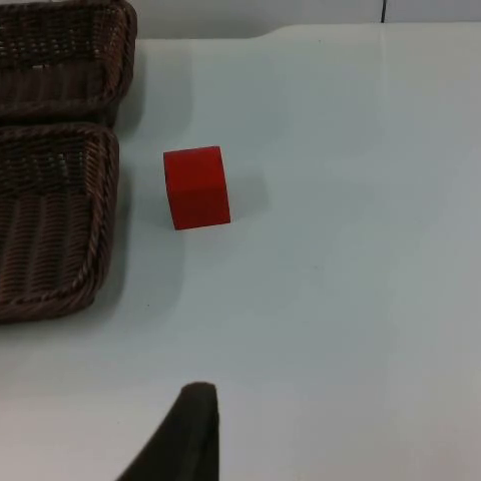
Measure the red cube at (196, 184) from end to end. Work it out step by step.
Real size: about 6.6 cm
Endpoints: (191, 149), (202, 226)
Size in pixels = sqrt((202 - 191)^2 + (226 - 149)^2) = 78 px
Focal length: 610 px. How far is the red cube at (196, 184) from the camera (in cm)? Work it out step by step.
Distance = focal length * real size / size in pixels = 610 * 6.6 / 78 = 51.6 cm
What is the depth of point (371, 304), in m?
0.466
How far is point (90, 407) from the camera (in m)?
0.426
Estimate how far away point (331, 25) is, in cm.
72.3
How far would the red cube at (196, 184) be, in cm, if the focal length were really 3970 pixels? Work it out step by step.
Distance = focal length * real size / size in pixels = 3970 * 6.6 / 78 = 335.9 cm
